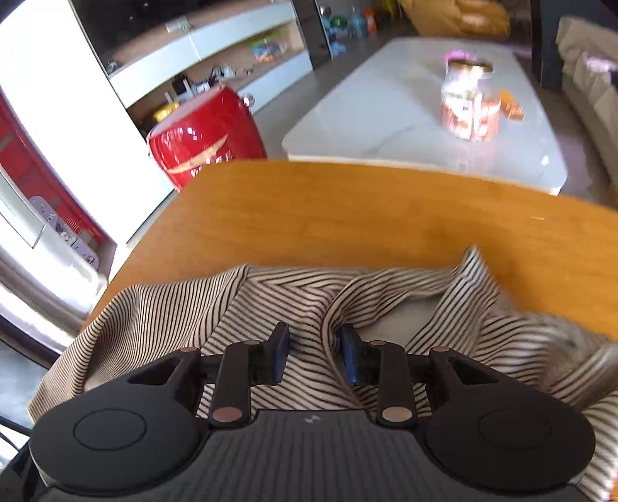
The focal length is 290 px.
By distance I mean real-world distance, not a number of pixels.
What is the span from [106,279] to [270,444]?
1586 millimetres

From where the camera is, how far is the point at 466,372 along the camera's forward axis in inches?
2.96

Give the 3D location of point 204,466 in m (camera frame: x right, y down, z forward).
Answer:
(-0.021, 0.040, 0.043)

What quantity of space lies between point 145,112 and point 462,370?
177.8 cm

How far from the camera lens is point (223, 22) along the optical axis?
1.433m

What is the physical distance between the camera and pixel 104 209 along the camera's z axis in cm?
118.9

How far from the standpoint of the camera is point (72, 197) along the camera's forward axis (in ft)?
3.412

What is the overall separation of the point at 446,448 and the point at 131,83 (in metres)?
1.823

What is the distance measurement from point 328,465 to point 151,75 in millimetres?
1885

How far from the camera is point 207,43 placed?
55.99 inches

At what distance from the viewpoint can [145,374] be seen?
0.229ft

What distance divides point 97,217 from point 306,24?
2477 mm

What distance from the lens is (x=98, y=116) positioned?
959mm

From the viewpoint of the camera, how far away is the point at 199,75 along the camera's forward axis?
149.8 centimetres

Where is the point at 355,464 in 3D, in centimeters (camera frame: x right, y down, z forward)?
(0.8, 3.8, 4.5)

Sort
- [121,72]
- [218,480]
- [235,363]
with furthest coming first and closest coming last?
[121,72]
[235,363]
[218,480]

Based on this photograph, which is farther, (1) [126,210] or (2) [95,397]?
(1) [126,210]

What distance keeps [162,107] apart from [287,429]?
180.5 cm

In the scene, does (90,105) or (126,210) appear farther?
(126,210)

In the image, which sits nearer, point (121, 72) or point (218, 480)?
point (218, 480)

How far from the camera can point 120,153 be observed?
3.750 ft

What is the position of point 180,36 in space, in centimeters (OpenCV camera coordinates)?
(-82.7, -141.4, 124.1)

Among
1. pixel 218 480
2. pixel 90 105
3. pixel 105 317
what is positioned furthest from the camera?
pixel 90 105
